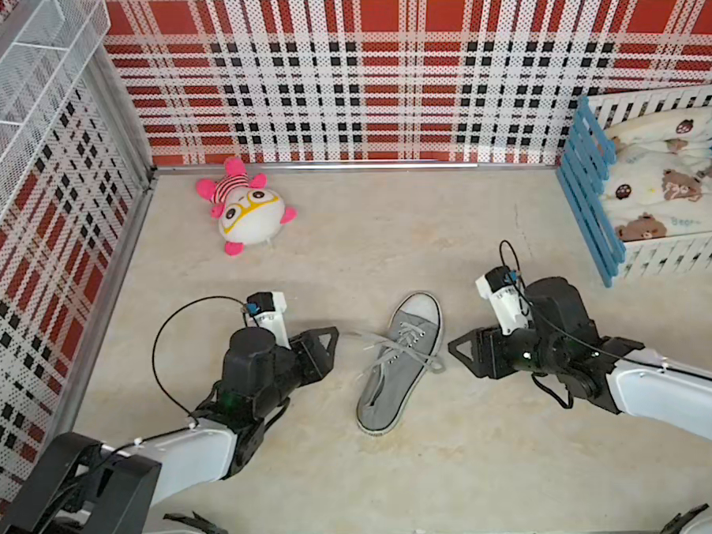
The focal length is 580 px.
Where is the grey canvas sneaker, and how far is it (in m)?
(416, 329), 0.944 m
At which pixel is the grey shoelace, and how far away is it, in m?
(407, 337), 0.929 m
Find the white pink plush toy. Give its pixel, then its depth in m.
(246, 210), 1.060 m
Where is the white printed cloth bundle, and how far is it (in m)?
(664, 177), 1.064 m
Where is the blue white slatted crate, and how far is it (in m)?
(644, 260), 1.021 m
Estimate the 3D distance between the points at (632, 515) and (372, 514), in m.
0.367
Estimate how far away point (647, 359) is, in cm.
62.2
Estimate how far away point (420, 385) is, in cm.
91.7
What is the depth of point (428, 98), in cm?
117.4
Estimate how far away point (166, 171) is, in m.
1.274
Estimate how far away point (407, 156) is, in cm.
128.7
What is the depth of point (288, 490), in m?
0.829
